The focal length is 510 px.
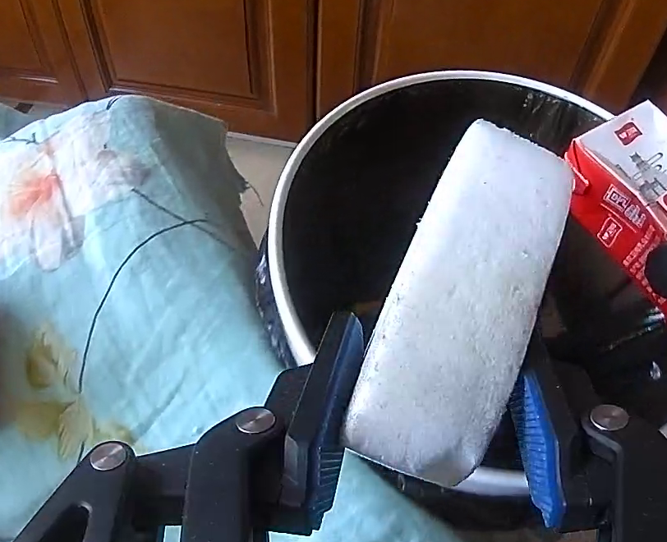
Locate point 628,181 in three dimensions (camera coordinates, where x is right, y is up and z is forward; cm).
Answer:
(9.7, 2.8, 14.9)

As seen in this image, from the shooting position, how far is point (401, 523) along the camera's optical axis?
0.16 meters

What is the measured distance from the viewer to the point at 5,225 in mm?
223

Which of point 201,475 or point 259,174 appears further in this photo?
point 259,174

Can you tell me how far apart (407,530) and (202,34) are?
0.70 metres

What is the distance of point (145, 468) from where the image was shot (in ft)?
0.26

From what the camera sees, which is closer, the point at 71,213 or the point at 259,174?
the point at 71,213

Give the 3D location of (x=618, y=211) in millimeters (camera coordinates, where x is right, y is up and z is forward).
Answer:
(96, 18, 154)

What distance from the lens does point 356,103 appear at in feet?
0.76

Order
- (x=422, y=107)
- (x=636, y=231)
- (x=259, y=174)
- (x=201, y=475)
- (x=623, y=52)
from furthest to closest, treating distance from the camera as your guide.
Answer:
(x=259, y=174)
(x=623, y=52)
(x=422, y=107)
(x=636, y=231)
(x=201, y=475)

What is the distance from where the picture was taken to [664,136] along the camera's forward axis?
0.15 metres

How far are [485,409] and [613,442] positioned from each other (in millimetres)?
28

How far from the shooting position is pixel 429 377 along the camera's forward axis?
0.312 ft

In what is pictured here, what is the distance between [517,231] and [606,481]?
0.185 feet

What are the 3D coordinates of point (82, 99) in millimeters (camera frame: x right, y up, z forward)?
(-483, 294, 845)

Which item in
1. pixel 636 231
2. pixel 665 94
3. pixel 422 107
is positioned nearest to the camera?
pixel 636 231

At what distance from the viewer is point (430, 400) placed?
3.69 inches

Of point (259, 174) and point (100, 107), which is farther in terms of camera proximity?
point (259, 174)

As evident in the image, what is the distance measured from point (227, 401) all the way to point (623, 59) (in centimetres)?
64.0

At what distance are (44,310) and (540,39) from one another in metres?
0.61

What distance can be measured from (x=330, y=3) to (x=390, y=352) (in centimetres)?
60.3

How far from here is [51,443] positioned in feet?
0.57

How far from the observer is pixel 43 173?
0.787 feet
